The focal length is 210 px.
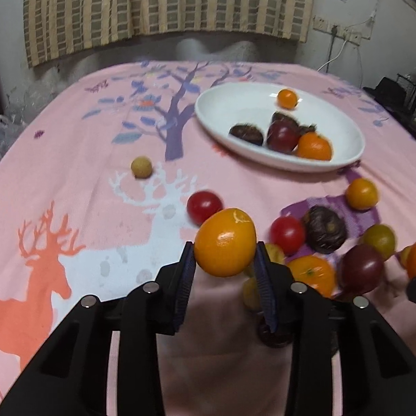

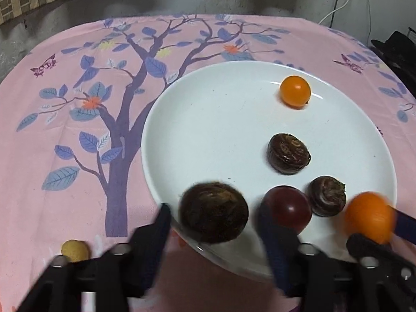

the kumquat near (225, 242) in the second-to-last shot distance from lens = 0.104 m
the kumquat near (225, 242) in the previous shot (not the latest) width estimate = 0.032 m
